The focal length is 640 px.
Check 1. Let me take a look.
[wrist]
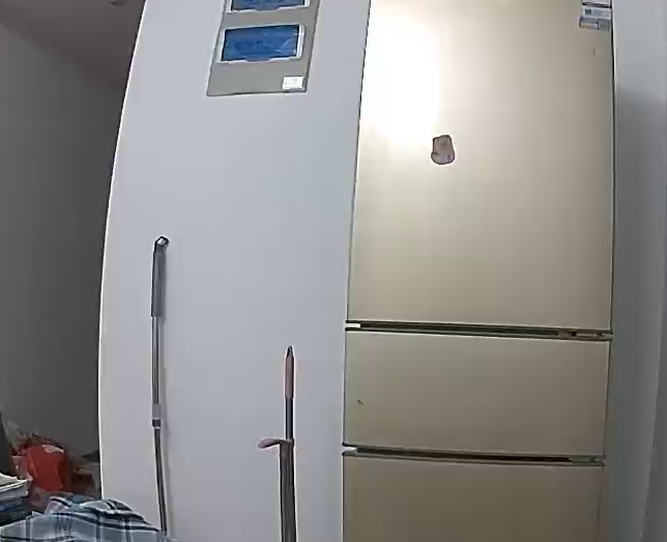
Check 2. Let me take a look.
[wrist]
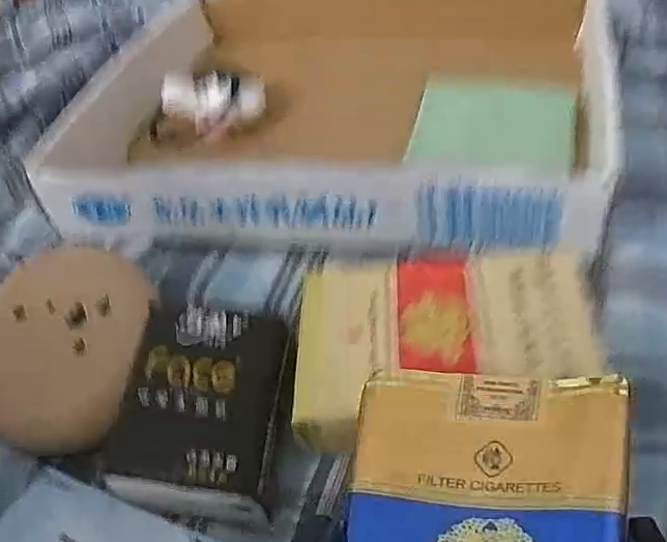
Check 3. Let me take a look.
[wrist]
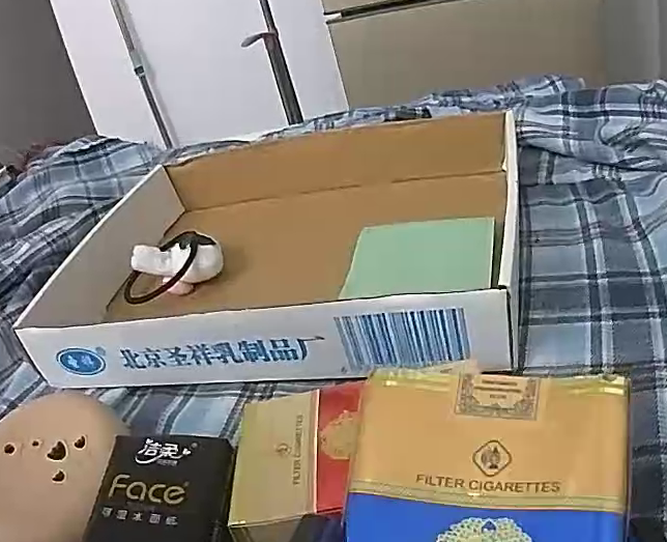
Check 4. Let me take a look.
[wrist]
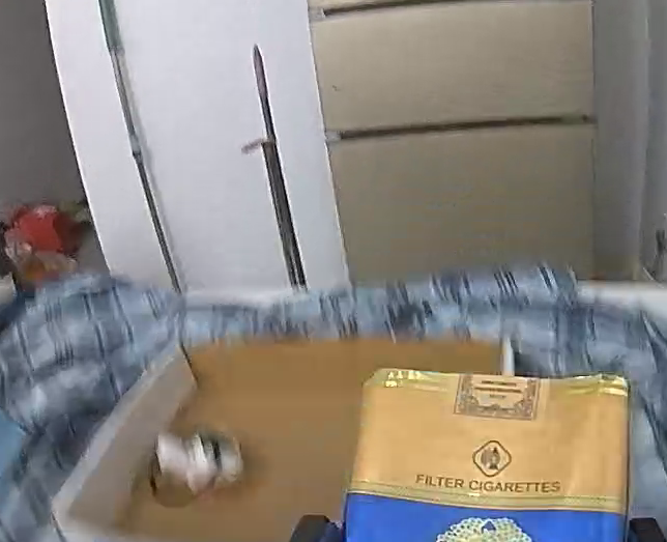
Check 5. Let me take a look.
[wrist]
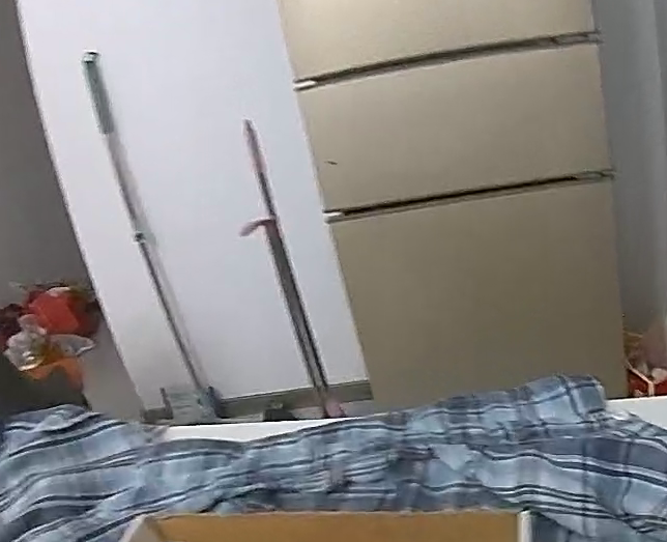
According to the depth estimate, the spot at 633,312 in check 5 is five feet from the camera.
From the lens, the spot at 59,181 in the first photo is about eleven feet away.
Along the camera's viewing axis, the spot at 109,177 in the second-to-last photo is six feet out.
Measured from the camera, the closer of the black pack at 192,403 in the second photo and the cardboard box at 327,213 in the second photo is the black pack.
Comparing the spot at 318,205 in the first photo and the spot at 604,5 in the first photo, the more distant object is the spot at 318,205 in the first photo.
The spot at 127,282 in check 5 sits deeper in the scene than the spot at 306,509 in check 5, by five feet.
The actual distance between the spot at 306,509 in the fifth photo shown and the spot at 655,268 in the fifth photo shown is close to five feet.
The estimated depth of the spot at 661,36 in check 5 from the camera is four feet.
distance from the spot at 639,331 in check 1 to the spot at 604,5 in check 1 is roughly three feet
